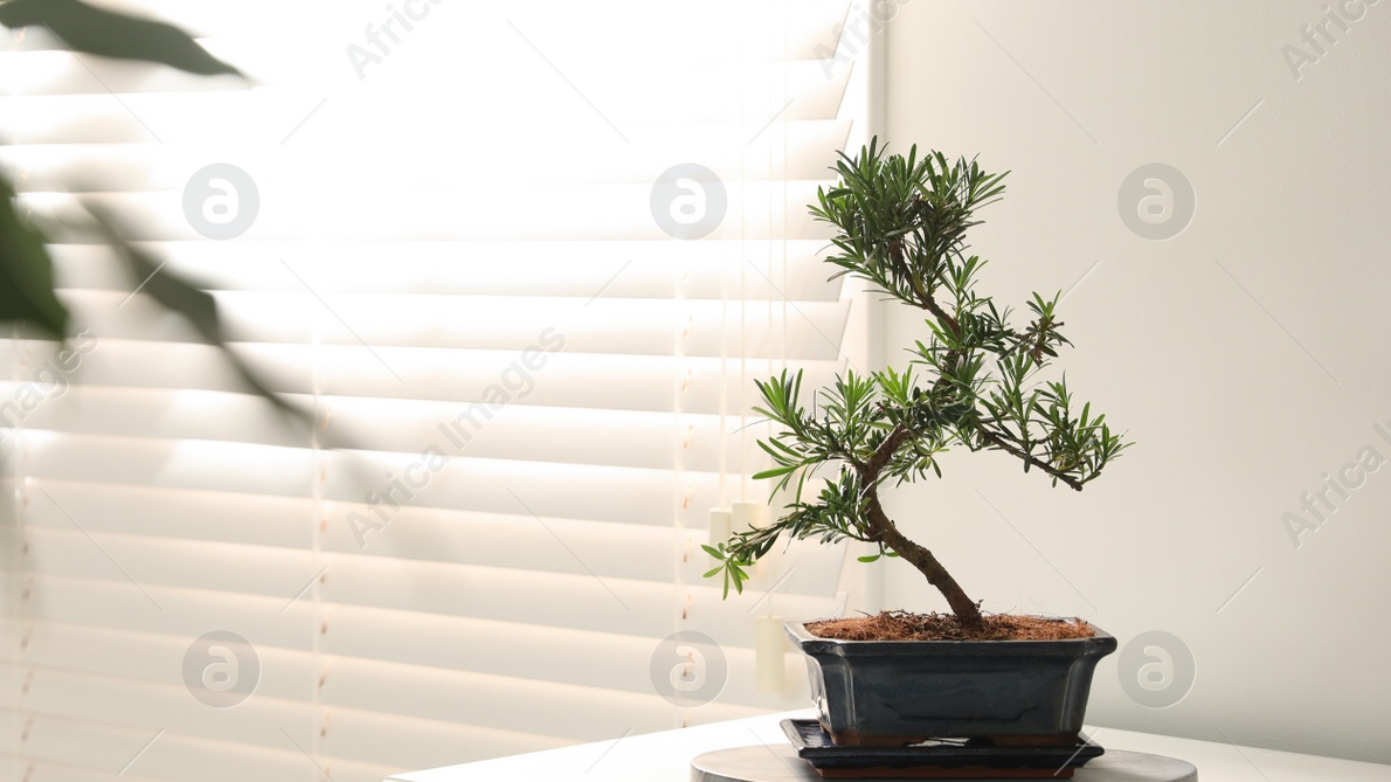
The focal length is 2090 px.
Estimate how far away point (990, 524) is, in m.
1.605
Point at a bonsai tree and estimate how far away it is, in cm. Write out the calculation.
Position in the image: (924, 393)
Opposite edges: (876, 558), (966, 161)
Size in the image = √((966 - 876)² + (558 - 161)²) = 407 px
Real size ≈ 24.4 cm
Depth = focal length · real size / size in the image = 2090 · 24.4 / 407 = 125.3 cm
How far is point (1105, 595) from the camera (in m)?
1.557
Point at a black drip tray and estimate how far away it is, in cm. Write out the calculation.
Position in the image: (935, 756)
Opposite edges: (789, 741), (1097, 756)
Size in the image = √((1097 - 789)² + (756 - 741)²) = 308 px
Real size ≈ 18.2 cm
Depth = focal length · real size / size in the image = 2090 · 18.2 / 308 = 123.5 cm
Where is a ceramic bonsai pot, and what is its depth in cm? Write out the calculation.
Position in the image: (952, 686)
Opposite edges: (814, 686), (1091, 686)
Size in the image = 1091 - 814 = 277 px
Real size ≈ 16.3 cm
Depth = focal length · real size / size in the image = 2090 · 16.3 / 277 = 123.0 cm
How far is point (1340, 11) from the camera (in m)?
1.446
